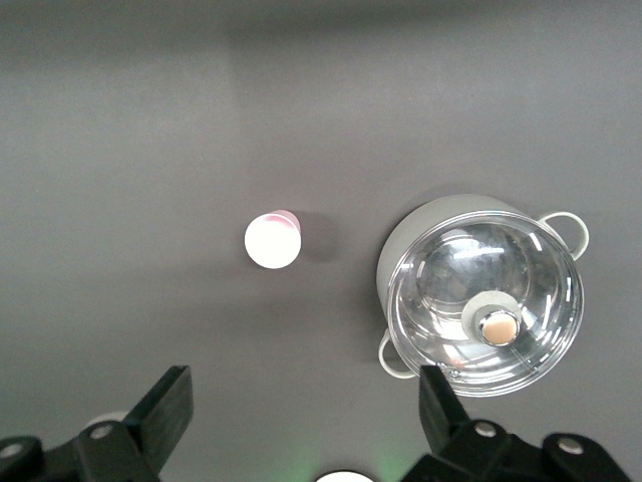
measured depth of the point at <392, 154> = 57.3 cm.
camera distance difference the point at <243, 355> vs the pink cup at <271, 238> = 14.3 cm.
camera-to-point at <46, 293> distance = 65.6 cm.
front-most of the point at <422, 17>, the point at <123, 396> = The point at <422, 17>.
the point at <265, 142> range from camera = 57.6 cm.
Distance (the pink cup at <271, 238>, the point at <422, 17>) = 36.5 cm.
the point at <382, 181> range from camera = 58.4 cm.
